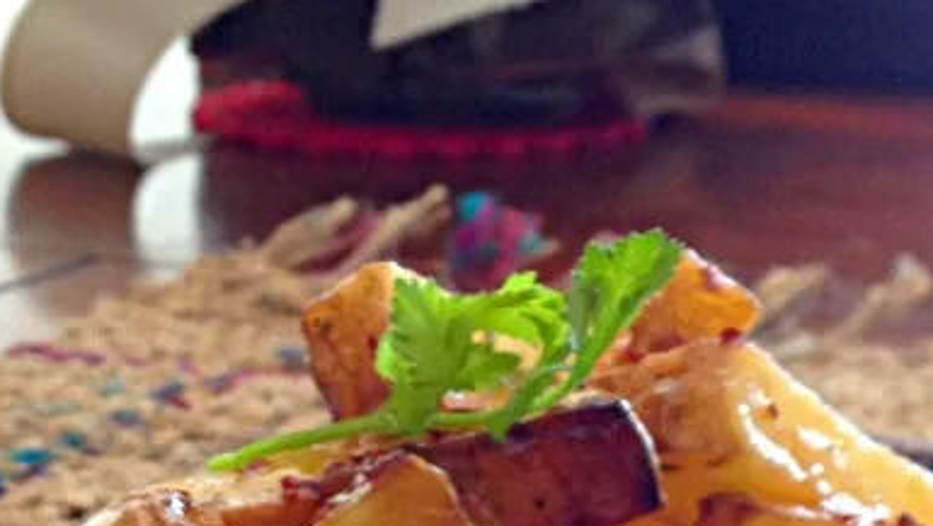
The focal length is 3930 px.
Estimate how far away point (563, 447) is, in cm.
32.5
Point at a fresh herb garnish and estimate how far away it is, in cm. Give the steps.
Location: (495, 350)
Edge pixels: (219, 471), (679, 253)
Size in the image = sqrt((679 - 219)^2 + (471 - 253)^2) = 509 px
Real size: about 4.4 cm
Depth = focal length * real size / size in the image = 3930 * 4.4 / 509 = 34.0 cm
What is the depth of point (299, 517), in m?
0.32
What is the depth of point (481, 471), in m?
0.33
